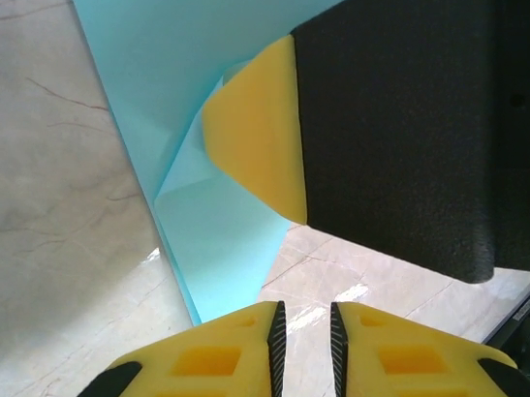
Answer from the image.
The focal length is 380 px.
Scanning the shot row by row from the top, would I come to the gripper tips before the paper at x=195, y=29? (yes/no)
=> No
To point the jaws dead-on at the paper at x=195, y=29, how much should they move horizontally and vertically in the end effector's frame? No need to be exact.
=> 0.03 metres left, 0.06 metres up
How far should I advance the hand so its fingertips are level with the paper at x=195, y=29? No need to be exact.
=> 0.04 metres
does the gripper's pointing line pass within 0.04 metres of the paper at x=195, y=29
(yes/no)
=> No
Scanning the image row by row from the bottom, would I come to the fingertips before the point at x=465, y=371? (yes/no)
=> No
